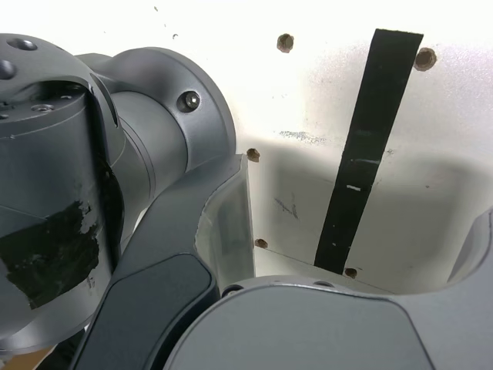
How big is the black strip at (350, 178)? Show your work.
Real size ≈ 14.7 cm
Endpoints: (321, 267), (399, 31)
Size in the image = √((399 − 321)² + (267 − 31)²) = 249 px
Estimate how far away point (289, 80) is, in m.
0.158
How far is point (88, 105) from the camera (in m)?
0.102
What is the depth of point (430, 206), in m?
0.161
